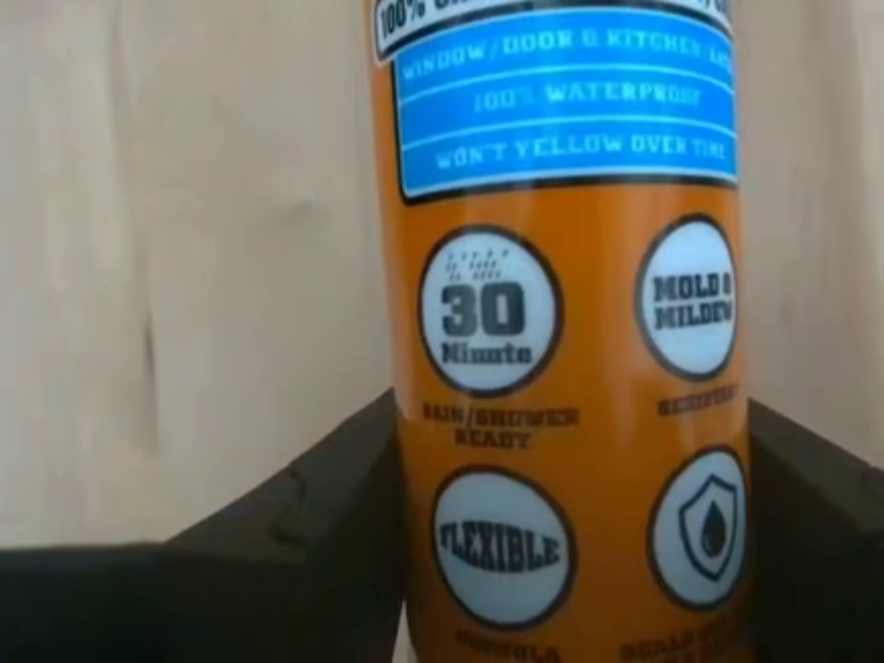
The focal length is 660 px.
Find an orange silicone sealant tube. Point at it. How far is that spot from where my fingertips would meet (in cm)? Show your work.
Where the fingertips would meet: pixel (558, 413), depth ≈ 10.9 cm
Orange silicone sealant tube: pixel (551, 41), depth ≈ 6.7 cm
Forward = object depth − fingertip depth = 6.7 − 10.9 = -4.2 cm
Right of the fingertips ≈ -0.5 cm
Down from the fingertips ≈ -4.5 cm
Straight-line distance = √(forward² + right² + down²) = √((-4.2)² + (-0.5)² + (-4.5)²) = 6.2 cm
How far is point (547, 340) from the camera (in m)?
0.07
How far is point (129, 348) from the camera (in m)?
0.14
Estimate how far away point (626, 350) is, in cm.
6.8
